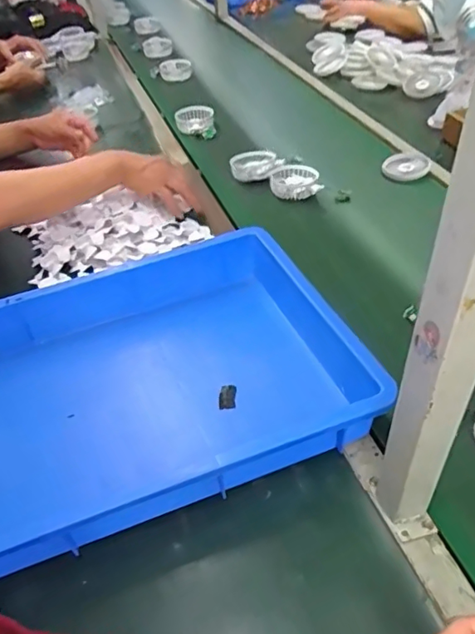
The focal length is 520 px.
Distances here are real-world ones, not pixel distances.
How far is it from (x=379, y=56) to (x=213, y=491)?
4.158 ft

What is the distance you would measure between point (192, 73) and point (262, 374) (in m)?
1.08

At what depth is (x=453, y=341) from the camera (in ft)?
1.17

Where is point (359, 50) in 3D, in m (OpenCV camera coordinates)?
(0.309, -0.660, 1.454)

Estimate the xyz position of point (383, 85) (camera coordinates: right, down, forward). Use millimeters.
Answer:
(360, -560, 1410)

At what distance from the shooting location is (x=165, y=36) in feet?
5.79

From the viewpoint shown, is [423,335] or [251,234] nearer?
[423,335]

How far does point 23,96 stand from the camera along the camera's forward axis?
144.0 cm

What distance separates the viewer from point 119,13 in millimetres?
2054

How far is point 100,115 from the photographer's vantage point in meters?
1.30

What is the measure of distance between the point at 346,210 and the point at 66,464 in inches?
25.63

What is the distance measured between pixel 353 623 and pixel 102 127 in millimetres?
1182

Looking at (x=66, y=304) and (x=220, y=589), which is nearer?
(x=220, y=589)

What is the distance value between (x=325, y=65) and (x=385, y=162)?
0.53m

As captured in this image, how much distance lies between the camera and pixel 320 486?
0.54 metres

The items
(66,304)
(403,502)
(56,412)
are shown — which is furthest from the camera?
(66,304)

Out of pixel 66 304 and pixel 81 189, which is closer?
pixel 66 304

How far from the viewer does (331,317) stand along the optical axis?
0.71 m

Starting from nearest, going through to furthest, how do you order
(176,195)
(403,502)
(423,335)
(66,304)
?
(423,335) < (403,502) < (66,304) < (176,195)

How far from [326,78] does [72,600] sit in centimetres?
138.1

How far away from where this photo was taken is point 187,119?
124.7 cm

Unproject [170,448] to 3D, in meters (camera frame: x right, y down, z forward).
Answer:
(-0.091, 0.180, 0.688)

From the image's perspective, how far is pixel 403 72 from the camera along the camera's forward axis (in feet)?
4.62
